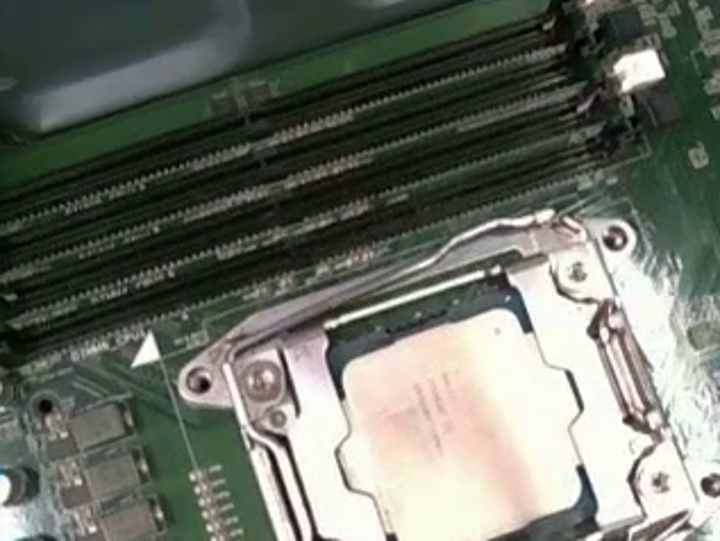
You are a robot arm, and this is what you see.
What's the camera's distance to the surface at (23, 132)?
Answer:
0.199 metres
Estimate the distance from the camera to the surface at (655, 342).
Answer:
0.192 metres
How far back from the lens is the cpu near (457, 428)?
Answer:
0.179 metres
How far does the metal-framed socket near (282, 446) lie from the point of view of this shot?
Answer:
0.180 metres
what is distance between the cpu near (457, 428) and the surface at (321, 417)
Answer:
0.027 metres
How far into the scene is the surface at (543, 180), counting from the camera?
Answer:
0.197 metres
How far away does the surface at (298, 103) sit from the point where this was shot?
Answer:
0.199 metres
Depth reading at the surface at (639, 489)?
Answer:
0.179 metres
